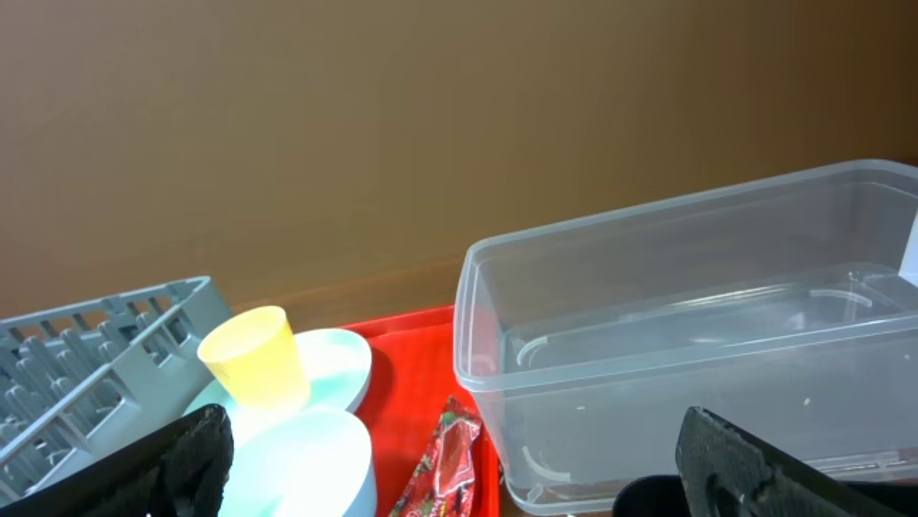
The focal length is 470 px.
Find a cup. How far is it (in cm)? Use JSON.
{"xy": [247, 352], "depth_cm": 36.2}
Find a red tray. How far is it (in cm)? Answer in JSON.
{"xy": [412, 379], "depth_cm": 41.8}
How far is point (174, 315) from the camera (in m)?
0.455
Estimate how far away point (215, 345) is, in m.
0.390
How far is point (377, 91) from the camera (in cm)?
55.8
